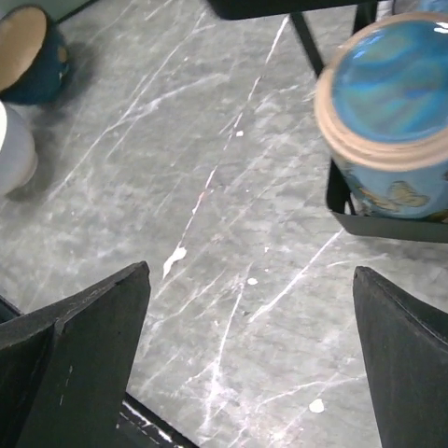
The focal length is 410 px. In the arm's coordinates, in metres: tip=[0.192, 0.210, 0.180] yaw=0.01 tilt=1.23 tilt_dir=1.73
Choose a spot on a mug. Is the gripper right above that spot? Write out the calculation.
Mug: at (3, 149)
Where the gripper would land: (352, 317)
Error right in the picture ≈ -0.338 m
Error up in the picture ≈ 0.178 m
Picture right, in the arm's axes = (cos(yaw), sin(yaw)) = (cos(0.01), sin(0.01)) = (1.000, 0.010)
Picture up, in the arm's axes = (-sin(yaw), cos(yaw)) = (-0.010, 1.000)
Move = error right × picture right + error up × picture up = -0.338 × (1.000, 0.010) + 0.178 × (-0.010, 1.000) = (-0.340, 0.175) m
Goal = tip + move = (0.192, 0.210) + (-0.340, 0.175) = (-0.148, 0.385) m
Length of the move = √((-0.340)² + 0.175²) = 0.382 m
Lined up (within 0.02 m)? 0.382 ≥ 0.02, so no
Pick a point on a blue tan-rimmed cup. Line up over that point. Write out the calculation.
Blue tan-rimmed cup: at (410, 89)
Where the gripper would land: (352, 317)
Error right in the picture ≈ 0.063 m
Error up in the picture ≈ 0.084 m
Picture right, in the arm's axes = (cos(yaw), sin(yaw)) = (cos(0.01), sin(0.01)) = (1.000, 0.010)
Picture up, in the arm's axes = (-sin(yaw), cos(yaw)) = (-0.010, 1.000)
Move = error right × picture right + error up × picture up = 0.063 × (1.000, 0.010) + 0.084 × (-0.010, 1.000) = (0.062, 0.085) m
Goal = tip + move = (0.192, 0.210) + (0.062, 0.085) = (0.254, 0.295) m
Length of the move = √(0.062² + 0.085²) = 0.105 m
Lined up before the move (within 0.02 m)? 0.105 ≥ 0.02, so no
